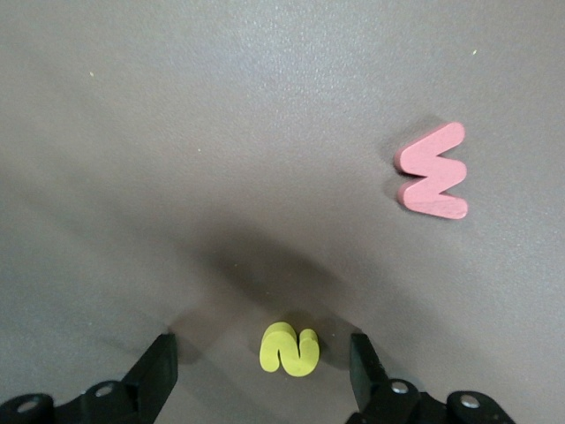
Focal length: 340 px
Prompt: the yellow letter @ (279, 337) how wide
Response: 1.0 in, roughly.

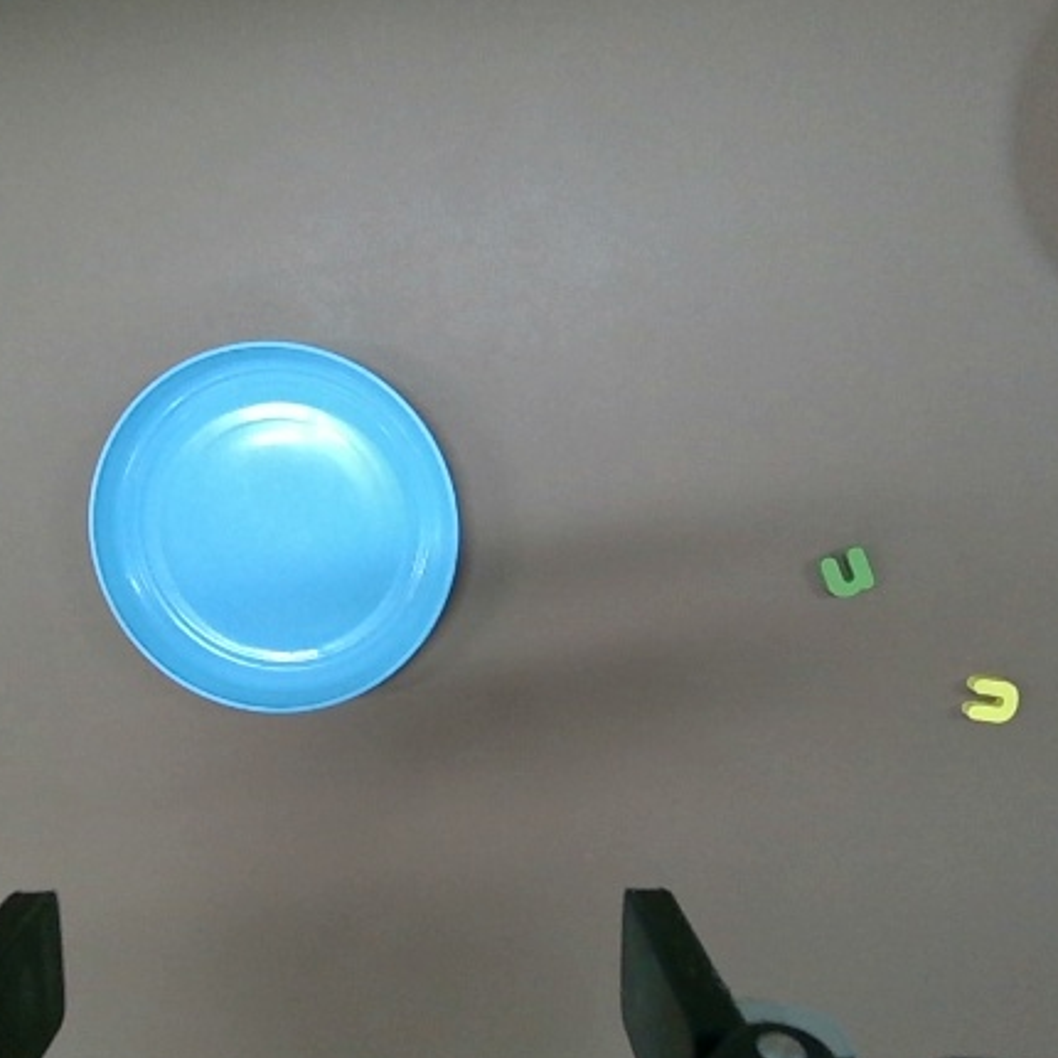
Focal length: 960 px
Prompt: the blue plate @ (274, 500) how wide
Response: 7.9 in, roughly.

